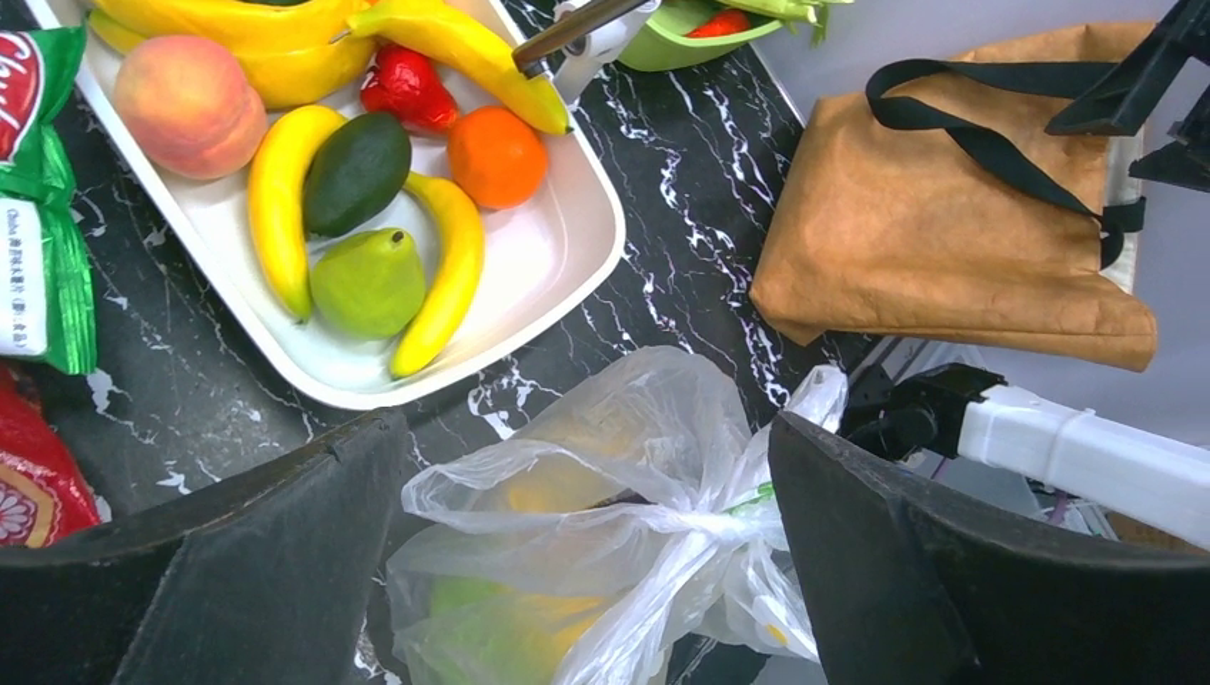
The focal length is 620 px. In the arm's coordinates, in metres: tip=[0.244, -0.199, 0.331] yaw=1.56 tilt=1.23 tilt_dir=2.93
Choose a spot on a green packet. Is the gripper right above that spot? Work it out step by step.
Green packet: pixel (43, 214)
Spot straight below the gripper: (362, 495)
Error right in the image: about -0.173 m
Error up in the image: about 0.118 m
Image right, in the arm's axes = (cos(yaw), sin(yaw)) = (cos(1.56), sin(1.56)) = (0.011, 1.000)
Image up, in the arm's axes = (-sin(yaw), cos(yaw)) = (-1.000, 0.011)
Move = error right * image right + error up * image up = -0.173 * (0.011, 1.000) + 0.118 * (-1.000, 0.011) = (-0.120, -0.172) m
Target = tip + move = (0.244, -0.199) + (-0.120, -0.172) = (0.124, -0.371) m
Length of the move = sqrt((-0.120)^2 + (-0.172)^2) = 0.210 m
Lined up (within 0.02 m)? 0.210 >= 0.02, so no
